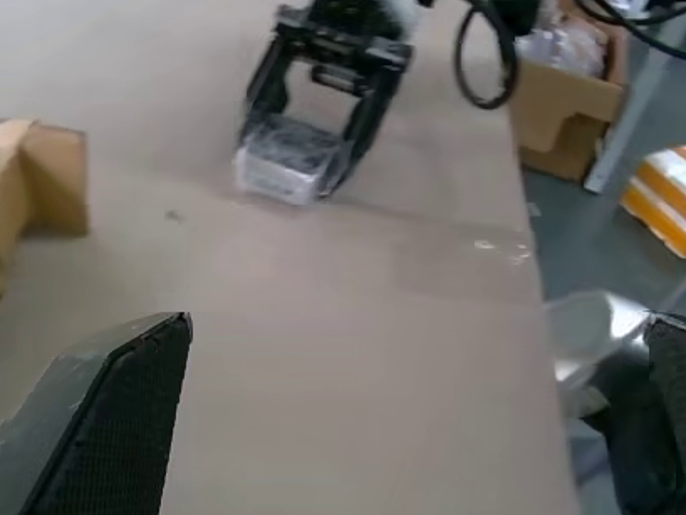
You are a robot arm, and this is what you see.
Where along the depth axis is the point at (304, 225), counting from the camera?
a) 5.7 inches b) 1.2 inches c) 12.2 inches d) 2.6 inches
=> c) 12.2 inches
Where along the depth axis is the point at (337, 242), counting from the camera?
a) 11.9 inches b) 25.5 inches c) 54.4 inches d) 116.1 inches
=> a) 11.9 inches
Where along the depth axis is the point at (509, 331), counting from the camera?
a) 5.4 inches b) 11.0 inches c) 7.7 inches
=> b) 11.0 inches
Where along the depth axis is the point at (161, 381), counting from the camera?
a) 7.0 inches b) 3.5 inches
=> b) 3.5 inches
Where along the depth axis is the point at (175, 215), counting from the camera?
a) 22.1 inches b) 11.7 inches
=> b) 11.7 inches
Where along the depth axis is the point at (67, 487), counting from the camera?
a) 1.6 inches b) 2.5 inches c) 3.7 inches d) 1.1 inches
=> b) 2.5 inches
